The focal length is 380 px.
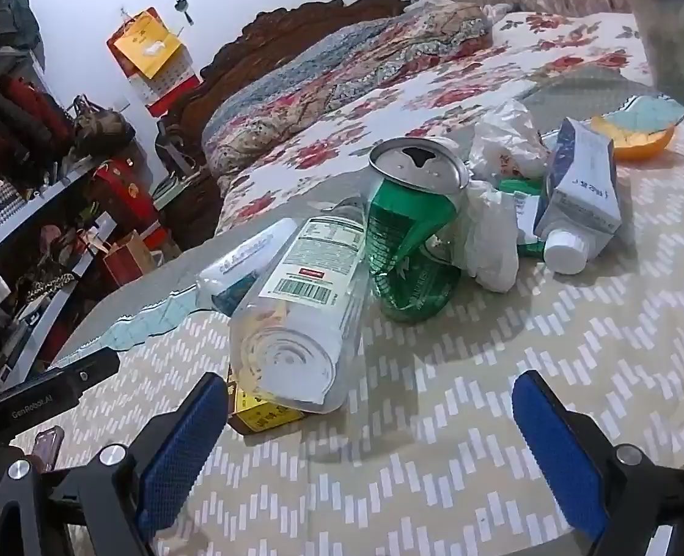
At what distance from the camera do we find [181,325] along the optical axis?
1.306 ft

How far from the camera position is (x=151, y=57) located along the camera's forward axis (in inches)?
70.06

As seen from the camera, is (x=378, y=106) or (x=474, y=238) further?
(x=378, y=106)

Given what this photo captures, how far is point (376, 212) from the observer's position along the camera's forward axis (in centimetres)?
19.5

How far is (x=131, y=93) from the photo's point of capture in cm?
189.7

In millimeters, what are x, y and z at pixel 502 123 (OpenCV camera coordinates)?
(133, -132, 279)

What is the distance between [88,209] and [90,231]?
27.7cm

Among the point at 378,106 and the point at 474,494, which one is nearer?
the point at 474,494

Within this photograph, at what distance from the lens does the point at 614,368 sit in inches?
5.83

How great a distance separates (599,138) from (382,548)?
305 mm

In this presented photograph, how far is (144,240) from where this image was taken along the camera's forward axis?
5.965ft

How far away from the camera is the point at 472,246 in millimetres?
212

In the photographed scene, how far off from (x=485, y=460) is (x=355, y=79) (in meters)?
1.48

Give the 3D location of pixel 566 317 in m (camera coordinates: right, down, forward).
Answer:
(0.127, 0.023, 0.186)

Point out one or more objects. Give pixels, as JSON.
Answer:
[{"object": "clear plastic bottle", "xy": [303, 307]}]

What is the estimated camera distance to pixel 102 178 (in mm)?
1717

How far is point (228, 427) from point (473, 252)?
0.665 feet

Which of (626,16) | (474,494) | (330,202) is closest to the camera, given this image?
(474,494)
